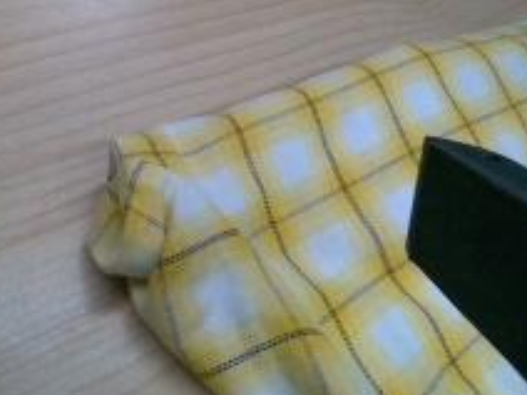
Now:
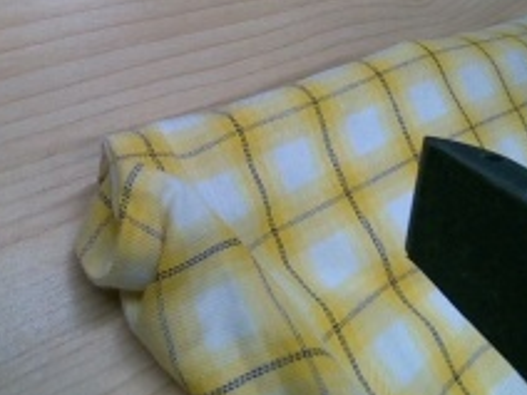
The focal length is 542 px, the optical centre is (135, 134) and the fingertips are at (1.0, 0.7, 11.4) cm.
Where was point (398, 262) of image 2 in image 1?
[395, 253]
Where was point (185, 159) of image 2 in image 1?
[186, 157]
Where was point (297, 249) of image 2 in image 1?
[295, 240]
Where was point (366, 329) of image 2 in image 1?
[363, 314]
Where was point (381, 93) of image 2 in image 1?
[376, 93]
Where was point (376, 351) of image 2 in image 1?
[372, 335]
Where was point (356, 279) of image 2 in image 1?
[354, 268]
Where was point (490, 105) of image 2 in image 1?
[487, 103]
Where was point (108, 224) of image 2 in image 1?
[115, 218]
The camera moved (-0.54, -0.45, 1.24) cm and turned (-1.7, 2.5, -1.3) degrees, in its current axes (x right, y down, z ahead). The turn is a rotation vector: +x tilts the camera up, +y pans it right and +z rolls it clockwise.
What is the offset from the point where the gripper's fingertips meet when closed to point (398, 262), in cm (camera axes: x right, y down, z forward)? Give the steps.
Match in image 1: (395, 253)
Lens distortion: small
Corrected for the turn = (395, 253) rotated by (1.7, -2.5, 1.3) degrees = (363, 240)
Shift in x = 363 - 398 = -35 px
Pixels from centre = 363 - 135 = 228 px
Depth = (focal length · move right - pixels from centre · move ahead) / shift = (542 · (-0.54) - 228 · 1.24) / (-35) = (-292.68 - 282.72) / (-35) = -575.4 / (-35) = 16.4 cm
Right of the camera = (x - centre x) · depth / focal length = (398 - 135) · 16.4 / 542 = 8.0 cm
Down from the camera = (y - centre y) · depth / focal length = (262 - 134) · 16.4 / 542 = 3.9 cm
From the fingertips = (right, down, depth) - fingertips = (8.0, 3.9, 16.4) - (1.0, 0.7, 11.4) = (7.0, 3.2, 5.0) cm
Is that point where the fingertips would close? no
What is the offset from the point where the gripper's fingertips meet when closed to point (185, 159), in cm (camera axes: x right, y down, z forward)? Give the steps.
Match in image 1: (186, 157)
Lens distortion: small
Corrected for the turn = (186, 157) rotated by (1.7, -2.5, 1.3) degrees = (162, 142)
Shift in x = 162 - 185 = -23 px
Pixels from centre = 162 - 135 = 27 px
Depth = (focal length · move right - pixels from centre · move ahead) / shift = (542 · (-0.54) - 27 · 1.24) / (-23) = (-292.68 - 33.48) / (-23) = -326.16 / (-23) = 14.2 cm
Right of the camera = (x - centre x) · depth / focal length = (185 - 135) · 14.2 / 542 = 1.3 cm
Down from the camera = (y - centre y) · depth / focal length = (159 - 134) · 14.2 / 542 = 0.7 cm
From the fingertips = (right, down, depth) - fingertips = (1.3, 0.7, 14.2) - (1.0, 0.7, 11.4) = (0.3, 0.0, 2.8) cm
Is that point where the fingertips would close? no
